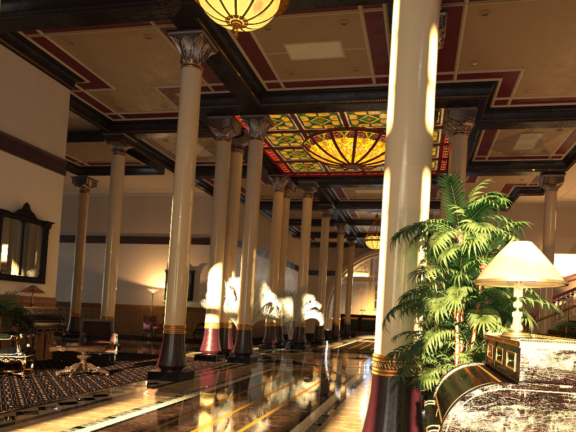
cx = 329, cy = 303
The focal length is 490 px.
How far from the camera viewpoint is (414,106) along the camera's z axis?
3507mm

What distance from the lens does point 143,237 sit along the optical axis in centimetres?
2137

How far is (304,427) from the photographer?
515 cm

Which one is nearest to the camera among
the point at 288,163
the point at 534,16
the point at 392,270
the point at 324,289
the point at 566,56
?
the point at 392,270

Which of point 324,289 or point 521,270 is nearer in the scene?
point 521,270

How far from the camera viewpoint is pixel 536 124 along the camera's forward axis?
1148cm

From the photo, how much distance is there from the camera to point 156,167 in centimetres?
1666

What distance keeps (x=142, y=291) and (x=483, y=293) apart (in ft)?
66.9

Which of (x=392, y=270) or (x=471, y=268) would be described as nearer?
(x=471, y=268)

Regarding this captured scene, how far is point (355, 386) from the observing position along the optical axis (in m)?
8.39

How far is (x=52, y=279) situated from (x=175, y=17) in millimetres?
5920

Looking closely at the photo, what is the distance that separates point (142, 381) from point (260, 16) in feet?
18.3

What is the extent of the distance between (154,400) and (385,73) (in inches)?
307

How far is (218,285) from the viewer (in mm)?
11793

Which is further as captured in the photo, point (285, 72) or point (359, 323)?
point (359, 323)

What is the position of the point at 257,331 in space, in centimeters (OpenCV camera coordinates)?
(-336, 137, 2409)

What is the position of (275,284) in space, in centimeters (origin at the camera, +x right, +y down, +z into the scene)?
(-173, -63, 1648)

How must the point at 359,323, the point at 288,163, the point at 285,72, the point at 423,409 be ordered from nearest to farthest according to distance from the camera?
the point at 423,409 → the point at 285,72 → the point at 288,163 → the point at 359,323

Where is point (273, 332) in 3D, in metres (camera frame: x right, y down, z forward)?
(-1.76, 0.99, 16.44)

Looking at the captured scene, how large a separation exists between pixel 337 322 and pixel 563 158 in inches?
509

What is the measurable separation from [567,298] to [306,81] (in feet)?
33.8

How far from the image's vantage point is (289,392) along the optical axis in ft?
24.3

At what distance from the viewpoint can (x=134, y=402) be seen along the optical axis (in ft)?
20.1
